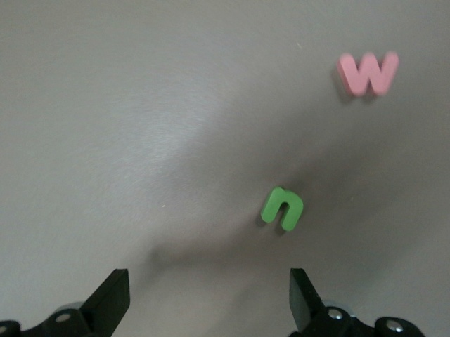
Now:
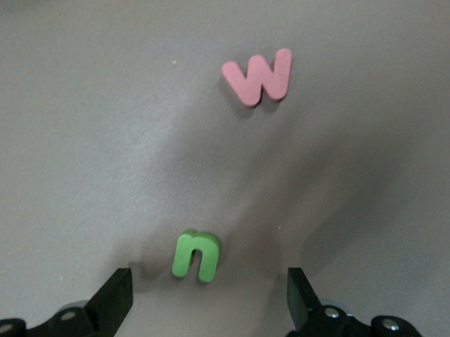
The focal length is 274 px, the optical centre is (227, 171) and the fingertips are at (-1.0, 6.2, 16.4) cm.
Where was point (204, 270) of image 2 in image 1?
[288, 221]
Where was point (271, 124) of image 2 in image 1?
[367, 113]
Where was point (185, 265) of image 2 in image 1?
[274, 213]
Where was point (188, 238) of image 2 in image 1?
[281, 191]
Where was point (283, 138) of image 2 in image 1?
[373, 127]
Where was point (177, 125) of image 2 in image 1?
[290, 98]
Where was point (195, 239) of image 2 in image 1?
[286, 193]
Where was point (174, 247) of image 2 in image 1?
[268, 196]
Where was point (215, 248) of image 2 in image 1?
[301, 204]
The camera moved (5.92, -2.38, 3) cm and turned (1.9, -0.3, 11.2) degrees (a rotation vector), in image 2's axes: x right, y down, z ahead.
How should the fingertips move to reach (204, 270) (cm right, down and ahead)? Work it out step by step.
In image 1: (288, 221)
Lens distortion: small
Without the rotation = (288, 221) rotated by (-1.9, 0.3, -11.2) degrees = (299, 217)
Disparity in x = 299 - 204 = 95 px
Pixels from centre = 299 - 227 = 72 px
Depth = (focal length * move right - pixels from centre * move ahead) / disparity = (274 * 5.92 - 72 * 3) / 95 = (1622.08 - 216) / 95 = 1406.08 / 95 = 14.8 cm
Right of the camera = (x - centre x) * depth / focal length = (204 - 227) * 14.8 / 274 = -1.2 cm
Down from the camera = (y - centre y) * depth / focal length = (270 - 171) * 14.8 / 274 = 5.3 cm
From the fingertips = (right, down, depth) - fingertips = (-1.2, 5.3, 14.8) - (-1.0, 6.2, 16.4) = (-0.2, -0.9, -1.6) cm
Between the fingers? maybe
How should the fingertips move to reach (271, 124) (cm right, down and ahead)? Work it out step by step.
In image 1: (367, 113)
Lens distortion: small
Without the rotation = (367, 113) rotated by (-1.9, 0.3, -11.2) degrees = (355, 96)
Disparity in x = 355 - 271 = 84 px
Pixels from centre = 355 - 227 = 128 px
Depth = (focal length * move right - pixels from centre * move ahead) / disparity = (274 * 5.92 - 128 * 3) / 84 = (1622.08 - 384) / 84 = 1238.08 / 84 = 14.7 cm
Right of the camera = (x - centre x) * depth / focal length = (271 - 227) * 14.7 / 274 = 2.4 cm
Down from the camera = (y - centre y) * depth / focal length = (124 - 171) * 14.7 / 274 = -2.5 cm
From the fingertips = (right, down, depth) - fingertips = (2.4, -2.5, 14.7) - (-1.0, 6.2, 16.4) = (3.4, -8.7, -1.7) cm
Between the fingers? no
